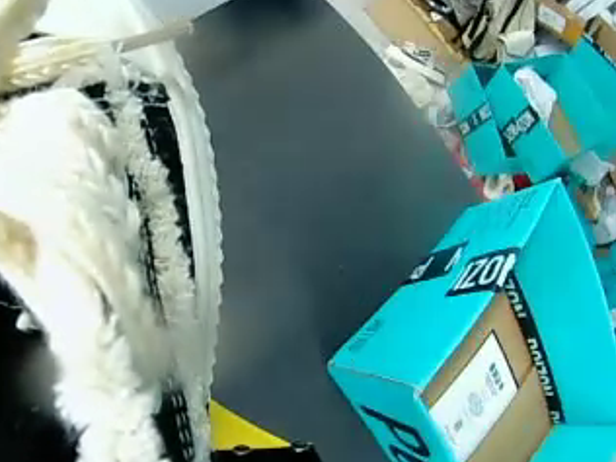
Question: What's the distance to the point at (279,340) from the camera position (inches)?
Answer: Around 15.7 inches.

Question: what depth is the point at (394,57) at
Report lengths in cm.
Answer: Somewhere near 150.9 centimeters.

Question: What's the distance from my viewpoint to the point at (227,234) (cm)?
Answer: 39.7 centimeters.

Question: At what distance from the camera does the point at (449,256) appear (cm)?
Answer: About 43.3 centimeters.

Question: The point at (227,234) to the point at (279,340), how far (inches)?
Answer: Roughly 4.6 inches.

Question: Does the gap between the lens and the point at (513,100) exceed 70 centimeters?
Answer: yep

